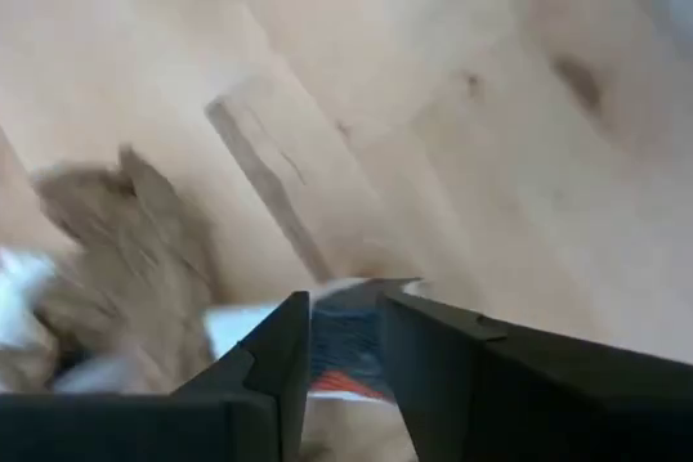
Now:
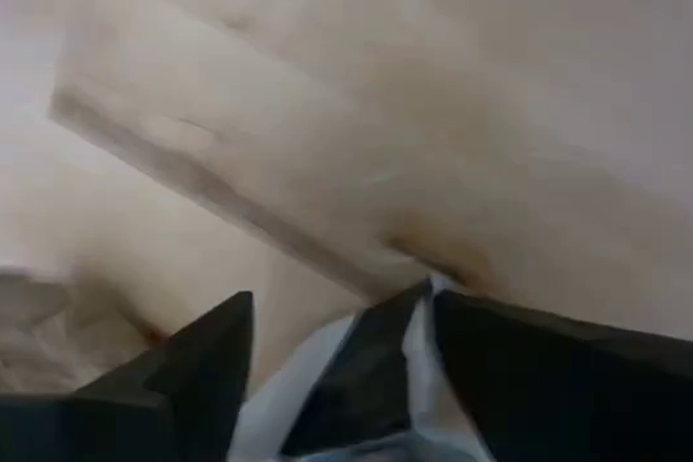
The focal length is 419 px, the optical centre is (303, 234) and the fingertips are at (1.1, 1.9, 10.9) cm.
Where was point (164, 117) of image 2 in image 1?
[274, 147]
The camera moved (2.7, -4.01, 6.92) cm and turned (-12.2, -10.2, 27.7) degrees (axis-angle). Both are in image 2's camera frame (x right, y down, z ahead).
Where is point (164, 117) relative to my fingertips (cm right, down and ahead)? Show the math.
Match in image 1: (274, 147)
Lens distortion: small
Without the rotation = (274, 147) rotated by (12.2, 10.2, -27.7) degrees = (285, 60)
Shift in x = 285 − 164 = 121 px
Pixels from centre = 285 − 303 = -18 px
Depth = (focal length × move right − pixels from centre × move ahead) / shift = (419 × 2.7 − (-18) × 6.92) / 121 = (1131.3 − (-124.56)) / 121 = 1255.86 / 121 = 10.4 cm
Right of the camera = (x − centre x) × depth / focal length = (164 − 303) × 10.4 / 419 = -3.5 cm
Down from the camera = (y − centre y) × depth / focal length = (117 − 234) × 10.4 / 419 = -2.9 cm
Offset = (right, down, depth) − fingertips = (-3.5, -2.9, 10.4) − (1.1, 1.9, 10.9) = (-4.6, -4.8, -0.5) cm
Would the fingertips close on that exact spot? no
